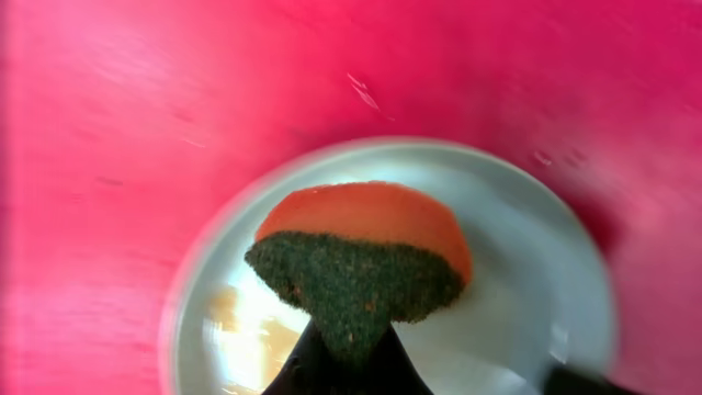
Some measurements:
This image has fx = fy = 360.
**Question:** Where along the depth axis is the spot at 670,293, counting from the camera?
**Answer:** 0.172m

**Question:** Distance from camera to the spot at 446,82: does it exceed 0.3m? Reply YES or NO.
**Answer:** NO

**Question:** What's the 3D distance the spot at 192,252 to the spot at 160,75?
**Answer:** 0.073m

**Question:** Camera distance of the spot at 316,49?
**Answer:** 0.140m

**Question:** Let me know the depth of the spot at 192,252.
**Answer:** 0.153m

